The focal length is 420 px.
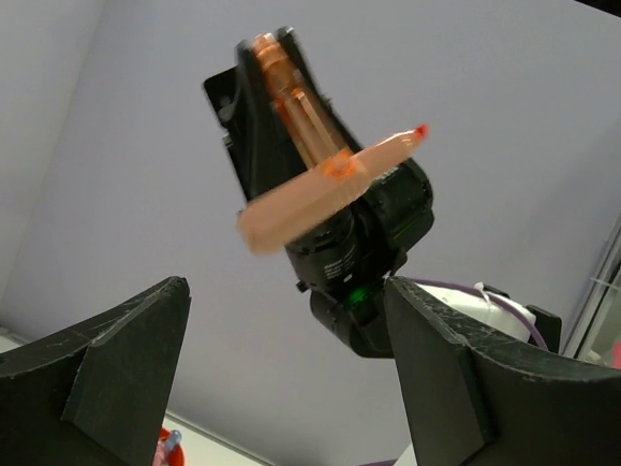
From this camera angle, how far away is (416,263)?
2.439 ft

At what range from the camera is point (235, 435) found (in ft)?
2.608

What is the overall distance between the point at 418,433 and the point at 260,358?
711mm

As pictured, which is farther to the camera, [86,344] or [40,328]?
[40,328]

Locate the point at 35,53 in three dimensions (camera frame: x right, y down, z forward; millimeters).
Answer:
(-468, -306, 701)

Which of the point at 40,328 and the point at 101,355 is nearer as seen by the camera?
the point at 101,355

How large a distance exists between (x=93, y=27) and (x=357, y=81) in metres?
0.522

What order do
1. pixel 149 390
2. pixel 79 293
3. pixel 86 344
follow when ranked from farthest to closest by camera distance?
pixel 79 293, pixel 149 390, pixel 86 344

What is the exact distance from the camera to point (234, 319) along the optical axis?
2.590 ft

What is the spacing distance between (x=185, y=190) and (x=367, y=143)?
351 millimetres

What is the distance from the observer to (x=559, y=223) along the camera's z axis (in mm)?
714

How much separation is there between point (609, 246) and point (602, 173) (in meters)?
0.122

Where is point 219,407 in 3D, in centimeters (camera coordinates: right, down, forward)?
(-17.6, 33.6, 79.8)

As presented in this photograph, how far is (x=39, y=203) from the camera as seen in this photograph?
2.726 feet

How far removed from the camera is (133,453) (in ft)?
0.331

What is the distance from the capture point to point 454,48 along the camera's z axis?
2.374ft

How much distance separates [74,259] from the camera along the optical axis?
826 mm

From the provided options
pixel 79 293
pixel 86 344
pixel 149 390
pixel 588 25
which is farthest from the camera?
pixel 79 293

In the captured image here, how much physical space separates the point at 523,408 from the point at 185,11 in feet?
2.905

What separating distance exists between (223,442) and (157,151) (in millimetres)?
556

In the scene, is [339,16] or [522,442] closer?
[522,442]

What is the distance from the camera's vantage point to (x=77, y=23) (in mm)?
757

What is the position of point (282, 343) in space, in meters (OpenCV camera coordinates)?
(-0.053, 0.205, 0.780)
